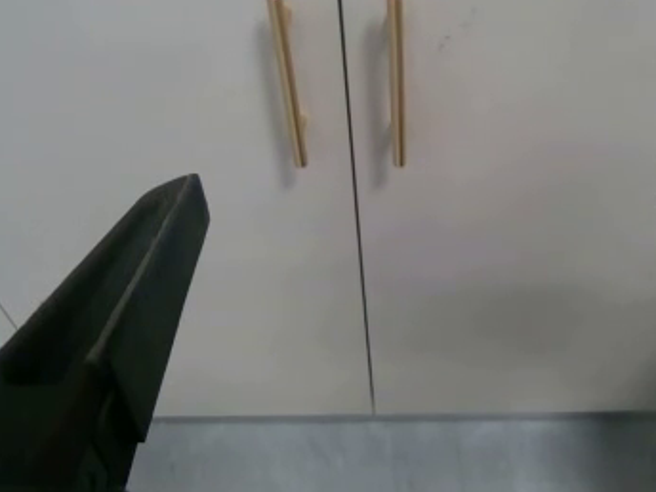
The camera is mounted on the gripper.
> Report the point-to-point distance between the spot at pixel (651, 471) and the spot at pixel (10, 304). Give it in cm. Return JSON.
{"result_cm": 84.9}
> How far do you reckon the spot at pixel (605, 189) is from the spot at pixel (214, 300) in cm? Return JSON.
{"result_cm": 40.5}
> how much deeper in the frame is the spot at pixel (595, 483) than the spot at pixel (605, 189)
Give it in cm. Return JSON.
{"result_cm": 31.4}
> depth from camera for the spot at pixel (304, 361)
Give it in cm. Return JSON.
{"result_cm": 74.3}
